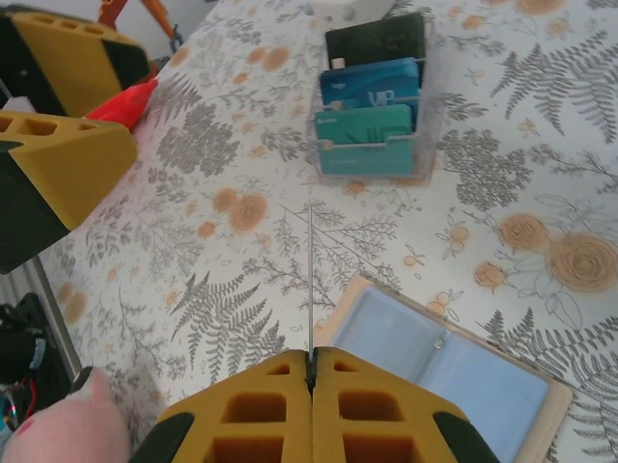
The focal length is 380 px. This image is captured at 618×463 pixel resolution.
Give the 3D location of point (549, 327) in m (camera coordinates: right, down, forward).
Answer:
(0.153, 0.062, 0.241)

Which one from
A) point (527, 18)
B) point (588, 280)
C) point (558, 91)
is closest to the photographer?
point (588, 280)

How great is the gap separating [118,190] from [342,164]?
357 millimetres

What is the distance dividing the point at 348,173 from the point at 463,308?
15.3cm

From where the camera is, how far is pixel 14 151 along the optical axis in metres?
0.117

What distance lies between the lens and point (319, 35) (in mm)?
469

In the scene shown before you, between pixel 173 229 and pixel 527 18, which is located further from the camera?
pixel 173 229

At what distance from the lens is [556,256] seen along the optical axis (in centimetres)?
25.5

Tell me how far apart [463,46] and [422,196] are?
162 mm

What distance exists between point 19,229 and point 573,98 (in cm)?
36.0

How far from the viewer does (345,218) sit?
0.344 metres

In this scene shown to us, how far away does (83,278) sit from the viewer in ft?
1.619

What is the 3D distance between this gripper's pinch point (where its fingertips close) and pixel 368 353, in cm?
19.5

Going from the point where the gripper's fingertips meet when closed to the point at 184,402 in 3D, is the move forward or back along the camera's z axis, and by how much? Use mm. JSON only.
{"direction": "back", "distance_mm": 27}

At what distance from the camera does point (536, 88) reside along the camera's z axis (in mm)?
309

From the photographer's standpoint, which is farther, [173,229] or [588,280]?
[173,229]

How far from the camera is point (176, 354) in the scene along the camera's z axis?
0.371 m

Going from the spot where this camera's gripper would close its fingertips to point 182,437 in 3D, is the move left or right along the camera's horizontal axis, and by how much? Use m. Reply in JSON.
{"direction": "left", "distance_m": 0.020}

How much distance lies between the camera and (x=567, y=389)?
22.2cm

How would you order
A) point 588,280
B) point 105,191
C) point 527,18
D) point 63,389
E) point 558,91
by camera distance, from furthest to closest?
point 63,389
point 527,18
point 558,91
point 588,280
point 105,191

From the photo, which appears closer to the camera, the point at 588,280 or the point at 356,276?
the point at 588,280

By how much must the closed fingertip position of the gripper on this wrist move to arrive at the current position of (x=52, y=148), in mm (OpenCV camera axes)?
(-86, -61, 31)

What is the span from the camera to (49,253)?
1.831 ft

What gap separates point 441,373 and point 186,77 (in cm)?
53.6

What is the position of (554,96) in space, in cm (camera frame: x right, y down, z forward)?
(19.4, -10.6, 29.9)

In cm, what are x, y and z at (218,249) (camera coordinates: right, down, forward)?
(-9.6, 2.0, 40.2)

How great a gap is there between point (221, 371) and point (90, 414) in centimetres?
11.0
